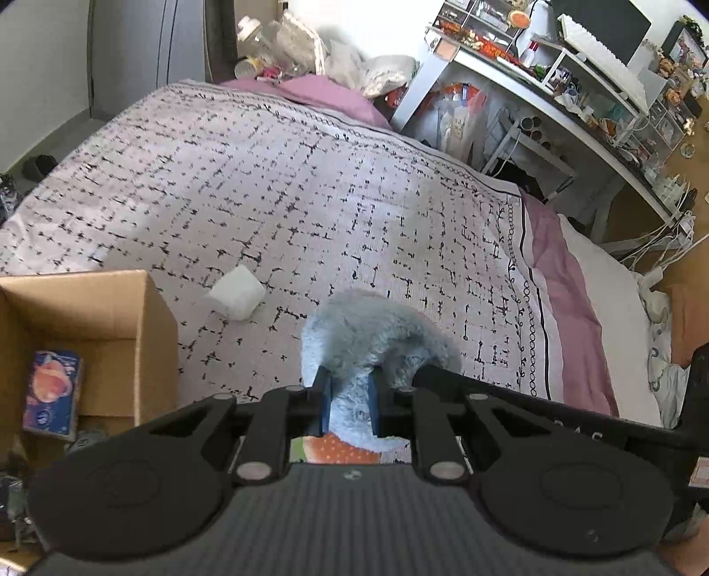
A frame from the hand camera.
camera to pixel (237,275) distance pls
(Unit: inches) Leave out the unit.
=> 11.0
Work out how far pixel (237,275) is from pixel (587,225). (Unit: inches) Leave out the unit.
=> 53.8
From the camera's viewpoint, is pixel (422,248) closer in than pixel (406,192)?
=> Yes
